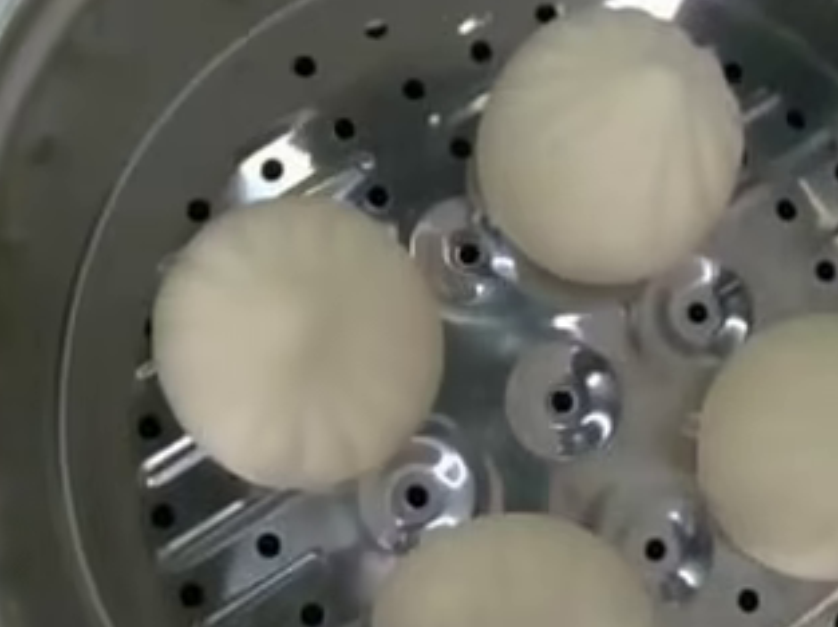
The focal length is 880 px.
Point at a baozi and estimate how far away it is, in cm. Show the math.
Pixel: (298, 341)
Endpoints: (252, 206), (343, 480)
Size in the image = √((343 − 252)² + (480 − 206)²) = 289 px
Physical size ≈ 7.1 cm
Distance = focal length × physical size ÷ size in the image = 880 × 7.1 ÷ 289 = 21.6 cm
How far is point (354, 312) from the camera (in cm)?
20.9
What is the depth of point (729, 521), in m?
0.243
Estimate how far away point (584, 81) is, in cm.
22.1
